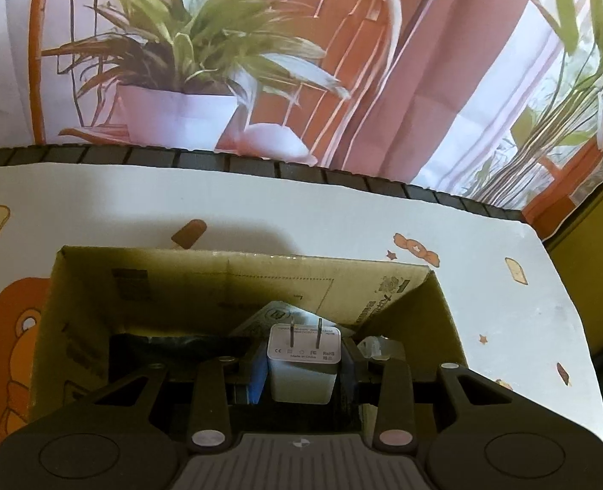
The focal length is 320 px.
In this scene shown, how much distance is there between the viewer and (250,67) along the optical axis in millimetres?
294

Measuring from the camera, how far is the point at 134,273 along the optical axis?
138 mm

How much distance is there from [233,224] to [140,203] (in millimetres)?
96

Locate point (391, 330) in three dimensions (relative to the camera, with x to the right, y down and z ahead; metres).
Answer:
(0.059, 0.055, 0.197)

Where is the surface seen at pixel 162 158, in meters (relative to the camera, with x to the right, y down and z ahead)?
(-0.161, -0.102, 0.337)

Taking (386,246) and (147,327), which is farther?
(386,246)

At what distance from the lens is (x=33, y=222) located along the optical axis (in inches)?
8.99

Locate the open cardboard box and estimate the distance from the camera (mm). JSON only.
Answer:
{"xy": [238, 275], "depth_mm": 152}

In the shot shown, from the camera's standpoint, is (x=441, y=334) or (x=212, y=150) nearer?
(x=441, y=334)

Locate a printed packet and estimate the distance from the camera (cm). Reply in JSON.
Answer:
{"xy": [264, 317], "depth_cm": 18.1}

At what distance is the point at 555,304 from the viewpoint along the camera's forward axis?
37.5 cm

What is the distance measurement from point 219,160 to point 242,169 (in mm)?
30

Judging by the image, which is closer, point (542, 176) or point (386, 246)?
point (386, 246)

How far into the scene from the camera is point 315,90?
32.5 centimetres

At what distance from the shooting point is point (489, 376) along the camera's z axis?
265 mm

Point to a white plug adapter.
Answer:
(302, 381)

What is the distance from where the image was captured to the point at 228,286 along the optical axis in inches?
6.19

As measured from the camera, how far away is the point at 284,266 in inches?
6.08

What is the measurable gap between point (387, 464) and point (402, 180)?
43.7cm

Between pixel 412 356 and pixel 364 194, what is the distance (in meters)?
0.251
